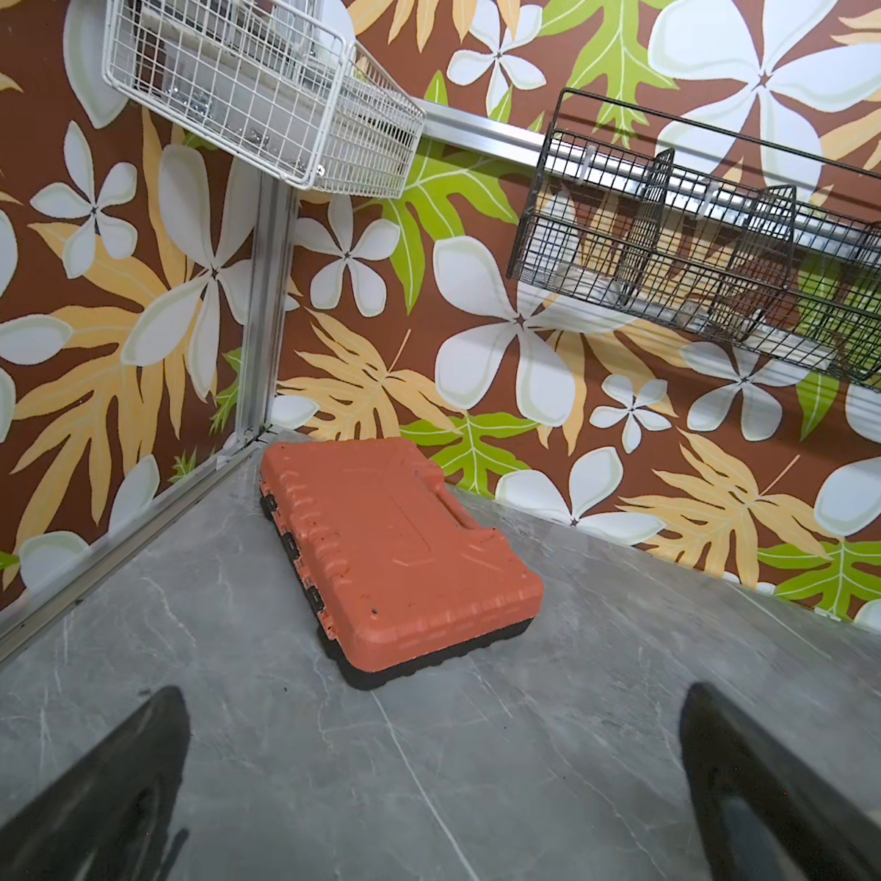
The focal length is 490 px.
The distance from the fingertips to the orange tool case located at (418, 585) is 12.4 inches.
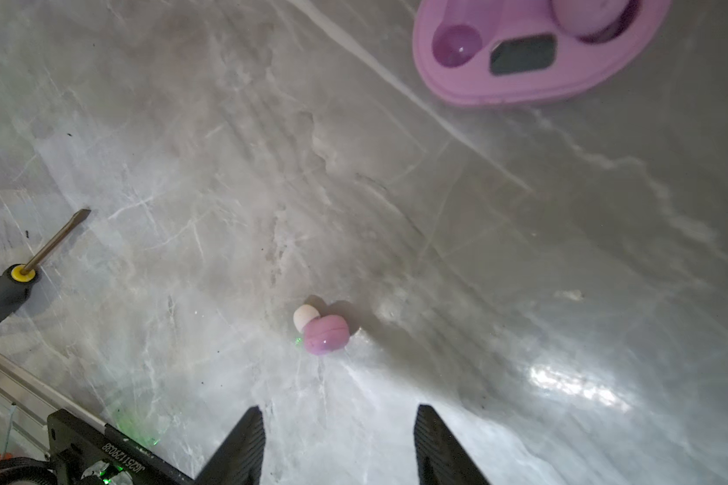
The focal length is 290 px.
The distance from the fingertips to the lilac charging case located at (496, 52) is 4.6 inches.
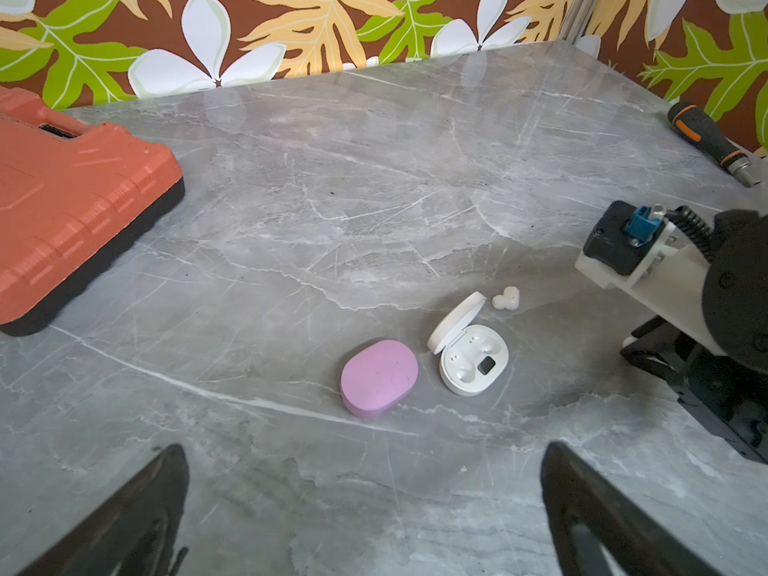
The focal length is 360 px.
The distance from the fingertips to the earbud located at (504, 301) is 10.2 inches.
